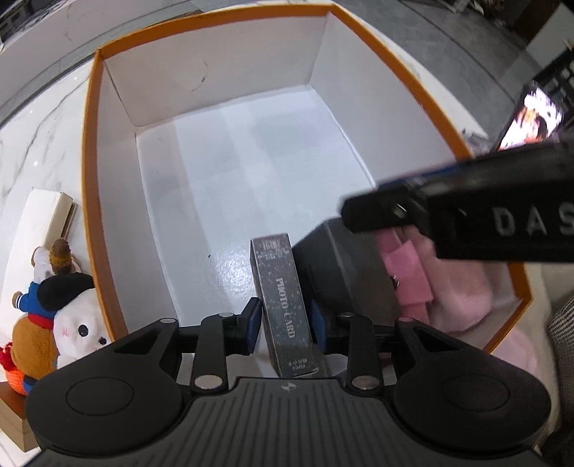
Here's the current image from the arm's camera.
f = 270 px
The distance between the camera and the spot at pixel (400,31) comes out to 110.0 centimetres.
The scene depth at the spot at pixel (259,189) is 23.0 centimetres.
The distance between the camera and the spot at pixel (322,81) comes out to 25.6 centimetres.
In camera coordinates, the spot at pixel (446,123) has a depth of 14.4 centimetres.
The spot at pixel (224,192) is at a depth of 22.5 centimetres.
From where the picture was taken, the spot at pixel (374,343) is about 7.9 centimetres away.
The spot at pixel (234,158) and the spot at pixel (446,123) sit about 17.9 centimetres from each other.
